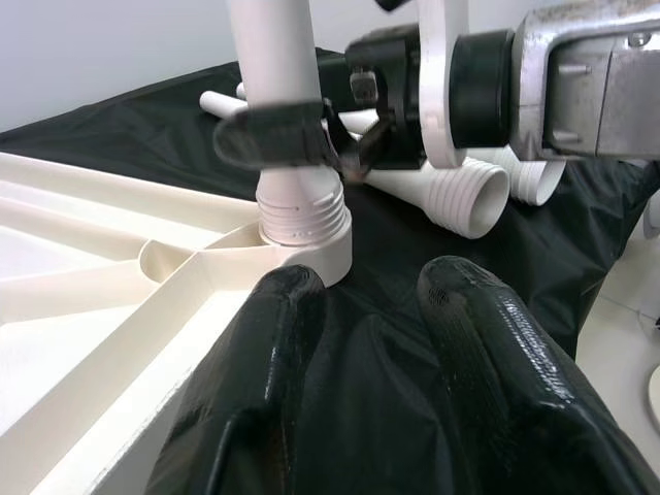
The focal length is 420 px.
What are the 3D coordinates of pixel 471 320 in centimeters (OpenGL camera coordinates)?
(2.3, -1.2, -7.0)

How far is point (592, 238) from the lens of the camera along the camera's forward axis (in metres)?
0.28

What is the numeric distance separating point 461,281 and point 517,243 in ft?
0.74

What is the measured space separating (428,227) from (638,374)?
84.4cm

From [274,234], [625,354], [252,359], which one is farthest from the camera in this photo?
[625,354]

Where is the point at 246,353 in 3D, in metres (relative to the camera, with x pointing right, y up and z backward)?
(-0.013, -0.015, -0.062)

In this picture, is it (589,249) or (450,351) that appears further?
(589,249)

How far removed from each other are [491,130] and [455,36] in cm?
3.8

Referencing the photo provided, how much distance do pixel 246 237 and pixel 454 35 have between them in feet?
0.52

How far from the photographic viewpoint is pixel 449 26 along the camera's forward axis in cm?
14.8

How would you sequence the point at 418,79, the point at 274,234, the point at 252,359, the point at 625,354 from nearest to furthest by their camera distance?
the point at 252,359 < the point at 418,79 < the point at 274,234 < the point at 625,354

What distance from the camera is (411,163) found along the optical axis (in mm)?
186

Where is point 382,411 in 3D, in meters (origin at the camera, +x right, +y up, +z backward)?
(0.023, -0.078, -0.200)

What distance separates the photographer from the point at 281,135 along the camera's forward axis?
0.576ft

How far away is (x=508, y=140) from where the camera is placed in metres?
0.16

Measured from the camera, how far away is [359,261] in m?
0.28

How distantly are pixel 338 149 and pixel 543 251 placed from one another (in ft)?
0.59

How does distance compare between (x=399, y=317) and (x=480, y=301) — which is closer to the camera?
(x=480, y=301)

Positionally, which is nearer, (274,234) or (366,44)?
(366,44)

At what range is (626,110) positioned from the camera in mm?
133

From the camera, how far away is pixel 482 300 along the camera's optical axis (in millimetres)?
71

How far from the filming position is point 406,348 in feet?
0.75

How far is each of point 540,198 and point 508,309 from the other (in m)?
0.27
